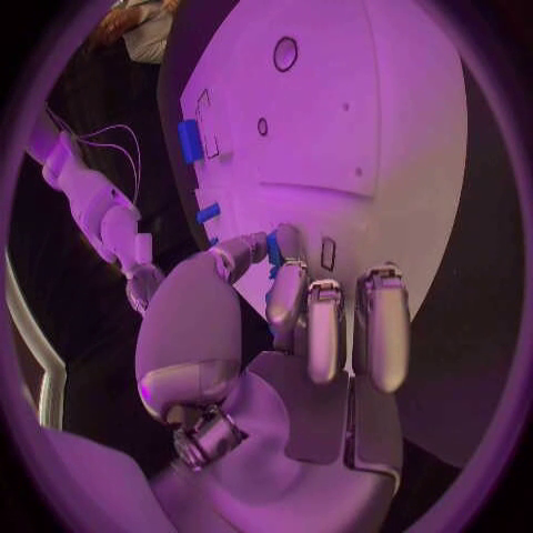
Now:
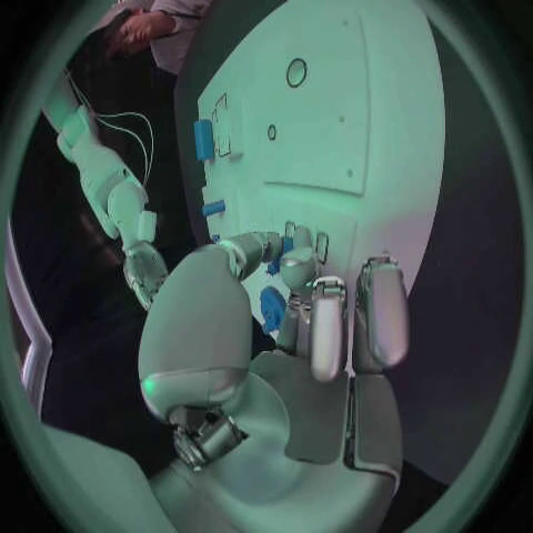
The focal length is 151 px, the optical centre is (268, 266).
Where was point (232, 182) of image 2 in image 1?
[225, 184]
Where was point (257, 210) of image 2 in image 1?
[254, 213]
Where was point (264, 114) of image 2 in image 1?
[253, 107]
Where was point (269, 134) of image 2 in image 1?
[259, 130]
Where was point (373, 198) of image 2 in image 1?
[386, 200]
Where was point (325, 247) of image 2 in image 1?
[332, 253]
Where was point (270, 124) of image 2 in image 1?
[260, 118]
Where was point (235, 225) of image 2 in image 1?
[233, 229]
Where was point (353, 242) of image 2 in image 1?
[364, 248]
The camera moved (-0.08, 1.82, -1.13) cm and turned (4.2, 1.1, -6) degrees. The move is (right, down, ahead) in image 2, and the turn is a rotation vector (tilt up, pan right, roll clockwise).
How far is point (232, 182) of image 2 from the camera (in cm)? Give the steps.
Same point in image 1: (225, 184)
Lens distortion: too large to triangulate
Depth ≈ 22.0 cm
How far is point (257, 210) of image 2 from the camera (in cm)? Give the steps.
Same point in image 1: (254, 213)
Lens distortion: too large to triangulate
Depth ≈ 18.9 cm
